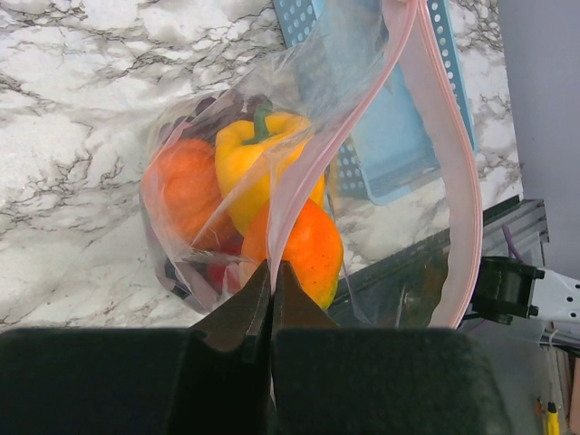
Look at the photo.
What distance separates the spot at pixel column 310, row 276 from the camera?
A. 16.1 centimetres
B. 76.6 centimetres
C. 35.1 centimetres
A. 16.1 centimetres

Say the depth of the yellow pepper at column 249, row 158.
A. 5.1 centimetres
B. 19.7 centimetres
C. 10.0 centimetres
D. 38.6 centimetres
B. 19.7 centimetres

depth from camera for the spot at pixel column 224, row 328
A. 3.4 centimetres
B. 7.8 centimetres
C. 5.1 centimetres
B. 7.8 centimetres

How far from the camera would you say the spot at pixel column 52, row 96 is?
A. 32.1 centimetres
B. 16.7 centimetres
A. 32.1 centimetres

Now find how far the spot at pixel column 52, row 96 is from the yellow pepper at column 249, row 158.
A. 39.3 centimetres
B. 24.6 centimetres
B. 24.6 centimetres

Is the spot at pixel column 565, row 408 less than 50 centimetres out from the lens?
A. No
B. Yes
A. No

